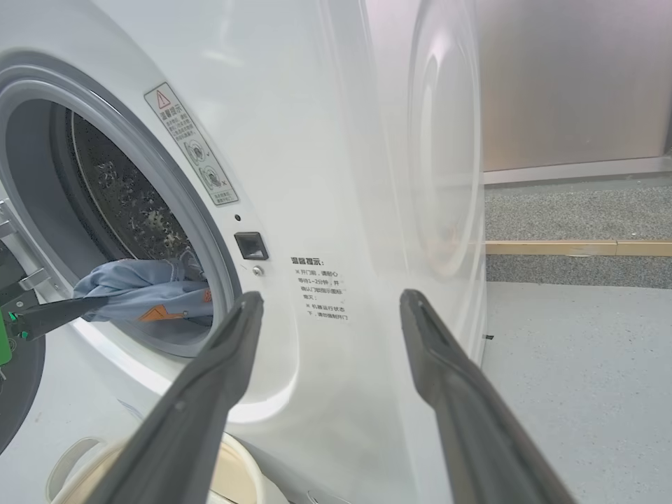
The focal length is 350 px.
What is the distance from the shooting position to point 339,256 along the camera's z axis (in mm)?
196

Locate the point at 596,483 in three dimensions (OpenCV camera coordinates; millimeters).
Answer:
(359, 320, 462)

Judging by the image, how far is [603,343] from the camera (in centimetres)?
64.4

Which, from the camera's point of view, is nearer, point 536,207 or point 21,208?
point 21,208

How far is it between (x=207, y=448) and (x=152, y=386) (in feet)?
1.642

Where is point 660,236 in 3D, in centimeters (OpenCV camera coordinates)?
(66.9, -3.1, 69.4)

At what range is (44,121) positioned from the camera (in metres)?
0.356

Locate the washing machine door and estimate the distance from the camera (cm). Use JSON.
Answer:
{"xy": [5, 420], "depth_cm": 43.9}

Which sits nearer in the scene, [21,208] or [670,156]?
[21,208]

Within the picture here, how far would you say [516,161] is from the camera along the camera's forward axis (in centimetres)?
101.4

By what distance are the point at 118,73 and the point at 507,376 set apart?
0.708m

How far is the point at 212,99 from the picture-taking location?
0.176m

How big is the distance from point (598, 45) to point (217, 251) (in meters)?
1.041

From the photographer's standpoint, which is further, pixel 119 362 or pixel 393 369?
pixel 119 362

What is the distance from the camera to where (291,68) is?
151 mm

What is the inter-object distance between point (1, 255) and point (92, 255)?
4.12 inches

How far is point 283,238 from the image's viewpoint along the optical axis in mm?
206

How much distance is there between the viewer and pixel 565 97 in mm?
891
